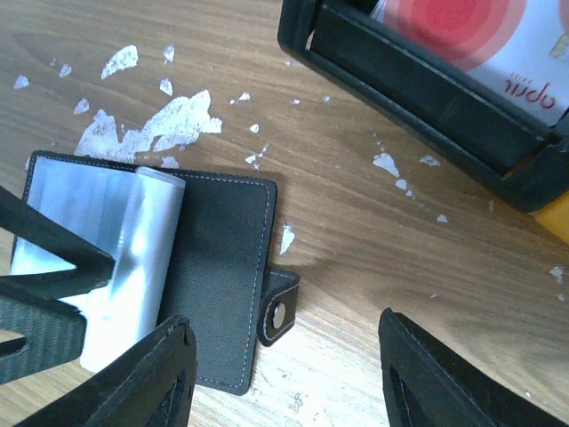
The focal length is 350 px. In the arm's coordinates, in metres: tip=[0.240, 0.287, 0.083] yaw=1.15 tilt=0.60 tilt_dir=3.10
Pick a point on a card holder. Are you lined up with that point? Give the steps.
Card holder: at (222, 285)
Going straight down, the gripper lands at: (325, 298)
Gap right in the image ≈ -0.050 m
Gap up in the image ≈ 0.005 m
Image right, in the arm's axes = (cos(yaw), sin(yaw)) = (cos(1.15), sin(1.15)) = (0.408, 0.913)
Image up, in the arm's axes = (-sin(yaw), cos(yaw)) = (-0.913, 0.408)
Move = gap right × image right + gap up × image up = -0.050 × (0.408, 0.913) + 0.005 × (-0.913, 0.408) = (-0.025, -0.044) m
New position = tip + move = (0.240, 0.287) + (-0.025, -0.044) = (0.215, 0.243) m
Distance to move = √((-0.025)² + (-0.044)²) = 0.051 m
Lined up (within 0.02 m)? 0.051 ≥ 0.02, so no
